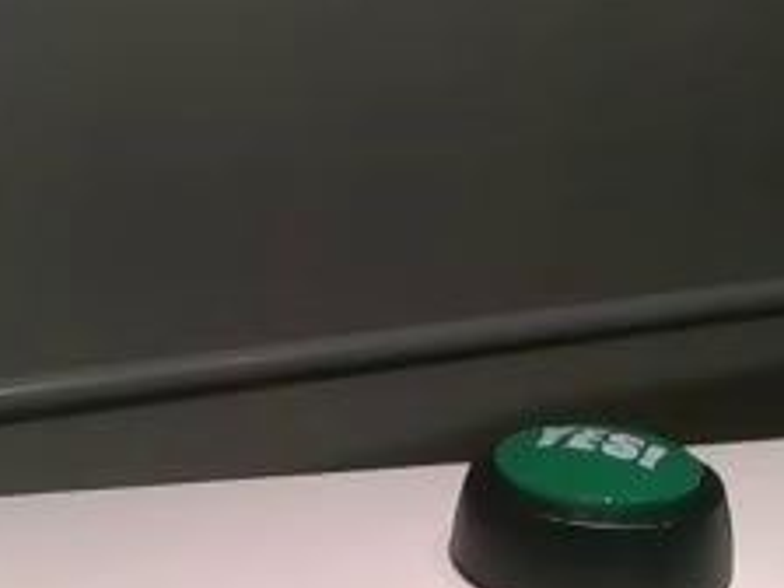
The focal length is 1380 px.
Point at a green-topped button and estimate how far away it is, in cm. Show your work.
Location: (586, 519)
Opposite edges: (456, 523), (726, 523)
Size in the image = 726 - 456 = 270 px
Physical size ≈ 7.8 cm
Depth = focal length × physical size / size in the image = 1380 × 7.8 / 270 = 39.9 cm
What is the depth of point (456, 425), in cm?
98.0
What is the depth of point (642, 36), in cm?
95.0
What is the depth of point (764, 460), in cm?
51.0
